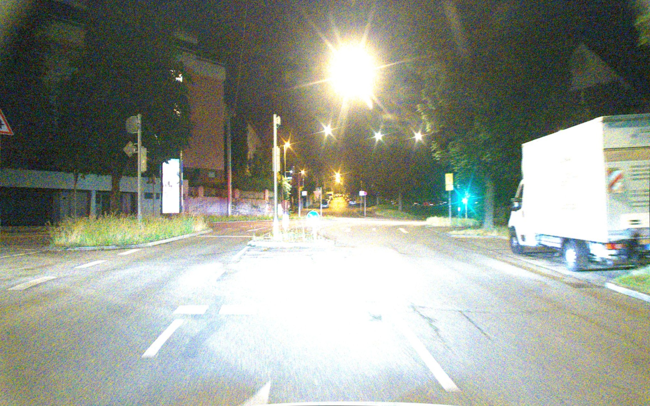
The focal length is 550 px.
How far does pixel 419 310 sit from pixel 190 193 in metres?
39.7

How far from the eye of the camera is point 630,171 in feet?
33.8

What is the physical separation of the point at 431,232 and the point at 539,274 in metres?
15.3

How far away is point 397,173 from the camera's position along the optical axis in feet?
236

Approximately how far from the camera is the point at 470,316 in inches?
291

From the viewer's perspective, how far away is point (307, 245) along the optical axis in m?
18.2

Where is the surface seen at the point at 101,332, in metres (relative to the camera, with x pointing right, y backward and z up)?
(-2.70, -6.45, -1.49)

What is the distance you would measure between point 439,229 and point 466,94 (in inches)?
341

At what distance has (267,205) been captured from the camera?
5215 centimetres

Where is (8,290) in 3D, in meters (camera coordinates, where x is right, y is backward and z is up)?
(-5.46, -9.28, -1.47)

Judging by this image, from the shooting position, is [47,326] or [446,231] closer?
[47,326]

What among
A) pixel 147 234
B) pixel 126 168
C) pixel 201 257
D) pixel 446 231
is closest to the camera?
pixel 201 257

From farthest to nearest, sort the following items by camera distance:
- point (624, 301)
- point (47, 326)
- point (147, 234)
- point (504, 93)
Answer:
point (504, 93)
point (147, 234)
point (624, 301)
point (47, 326)

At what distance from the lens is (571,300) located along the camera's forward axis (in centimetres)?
862

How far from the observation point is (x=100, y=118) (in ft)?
93.7

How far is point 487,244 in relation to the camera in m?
19.6

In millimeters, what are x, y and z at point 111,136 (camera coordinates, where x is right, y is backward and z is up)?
(-10794, -27006, 2975)

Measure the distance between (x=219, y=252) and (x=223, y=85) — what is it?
128 ft

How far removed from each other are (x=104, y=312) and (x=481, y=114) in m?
17.5

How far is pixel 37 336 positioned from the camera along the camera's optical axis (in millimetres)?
6148

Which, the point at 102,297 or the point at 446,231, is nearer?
the point at 102,297

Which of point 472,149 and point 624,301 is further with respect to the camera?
point 472,149

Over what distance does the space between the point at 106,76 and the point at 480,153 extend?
65.2 ft
